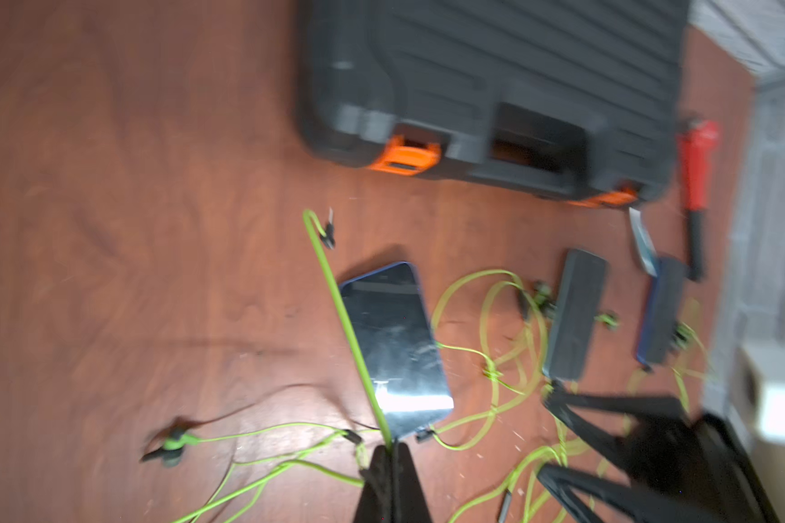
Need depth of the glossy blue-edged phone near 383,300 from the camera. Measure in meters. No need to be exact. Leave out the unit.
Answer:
0.26
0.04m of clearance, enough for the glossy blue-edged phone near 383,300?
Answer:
no
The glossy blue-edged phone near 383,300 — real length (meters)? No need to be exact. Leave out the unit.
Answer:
0.15
